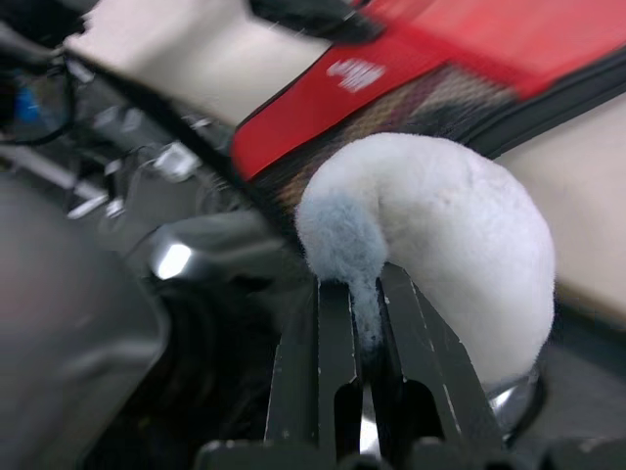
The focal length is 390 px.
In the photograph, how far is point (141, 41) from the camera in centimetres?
36.7

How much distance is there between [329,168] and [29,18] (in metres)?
0.277

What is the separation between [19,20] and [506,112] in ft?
0.996

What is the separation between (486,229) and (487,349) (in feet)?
0.095

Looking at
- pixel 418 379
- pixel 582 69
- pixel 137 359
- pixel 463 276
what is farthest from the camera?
pixel 137 359

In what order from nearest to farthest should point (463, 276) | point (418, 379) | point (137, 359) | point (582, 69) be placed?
point (418, 379) < point (463, 276) < point (582, 69) < point (137, 359)

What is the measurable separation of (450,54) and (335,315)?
16.3cm

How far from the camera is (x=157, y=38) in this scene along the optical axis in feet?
1.165

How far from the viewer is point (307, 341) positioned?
0.221 feet

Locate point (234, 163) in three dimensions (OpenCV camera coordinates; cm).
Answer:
(-4.1, -4.0, 21.4)

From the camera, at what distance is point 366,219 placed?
8.6 cm

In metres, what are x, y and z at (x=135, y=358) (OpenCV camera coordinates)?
(-0.101, 0.072, 0.224)

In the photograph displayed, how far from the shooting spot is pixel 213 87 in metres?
0.289

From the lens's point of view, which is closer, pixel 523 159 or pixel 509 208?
pixel 509 208

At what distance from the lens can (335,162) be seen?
0.324ft

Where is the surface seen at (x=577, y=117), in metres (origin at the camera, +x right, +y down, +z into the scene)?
(0.119, -0.052, 0.167)

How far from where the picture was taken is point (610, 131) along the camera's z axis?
0.159 m

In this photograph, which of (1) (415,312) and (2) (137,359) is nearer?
(1) (415,312)

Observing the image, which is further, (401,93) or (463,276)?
(401,93)

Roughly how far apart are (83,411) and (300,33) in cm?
23.2

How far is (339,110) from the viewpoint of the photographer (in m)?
0.191

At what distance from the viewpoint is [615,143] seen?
157 mm

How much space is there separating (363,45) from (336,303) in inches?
6.74
